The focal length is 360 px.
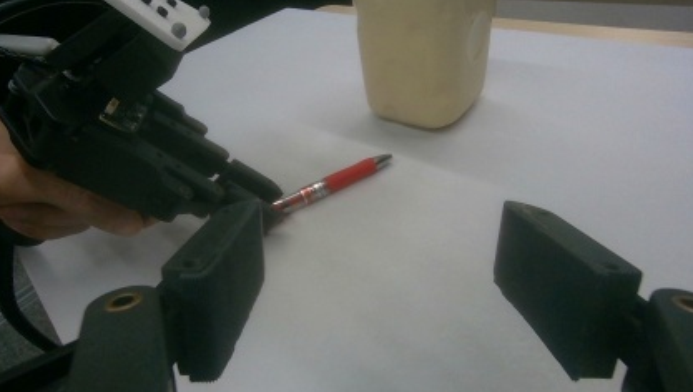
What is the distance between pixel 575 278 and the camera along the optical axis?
72mm

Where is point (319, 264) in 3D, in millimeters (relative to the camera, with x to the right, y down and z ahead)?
(-16, 40, 212)

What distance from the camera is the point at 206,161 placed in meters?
0.23

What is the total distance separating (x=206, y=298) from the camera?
67mm

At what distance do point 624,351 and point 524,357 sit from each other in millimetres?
103

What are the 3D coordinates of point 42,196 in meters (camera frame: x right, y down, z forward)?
(-0.152, 0.000, 0.179)

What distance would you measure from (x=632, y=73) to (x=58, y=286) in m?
0.48

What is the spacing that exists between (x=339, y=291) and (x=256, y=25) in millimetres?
531

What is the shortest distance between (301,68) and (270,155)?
0.564 feet

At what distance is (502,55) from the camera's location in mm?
379

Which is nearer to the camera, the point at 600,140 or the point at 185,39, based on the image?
the point at 185,39

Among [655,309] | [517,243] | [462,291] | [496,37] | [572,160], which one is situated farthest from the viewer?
[496,37]

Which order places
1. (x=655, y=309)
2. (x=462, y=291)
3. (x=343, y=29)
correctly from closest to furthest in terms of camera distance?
(x=655, y=309) < (x=462, y=291) < (x=343, y=29)

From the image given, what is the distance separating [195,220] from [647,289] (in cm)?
26.8

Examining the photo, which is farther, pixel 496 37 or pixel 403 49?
pixel 496 37

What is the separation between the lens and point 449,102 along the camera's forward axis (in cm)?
27.2

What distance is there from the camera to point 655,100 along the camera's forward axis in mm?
284

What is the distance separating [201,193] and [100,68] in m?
0.07

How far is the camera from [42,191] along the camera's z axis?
0.18 m

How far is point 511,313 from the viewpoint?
0.569 feet

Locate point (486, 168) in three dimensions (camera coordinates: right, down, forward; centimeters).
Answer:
(9.8, -1.9, 25.3)

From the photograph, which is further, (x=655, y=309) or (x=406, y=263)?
(x=406, y=263)

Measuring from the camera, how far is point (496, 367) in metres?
0.16
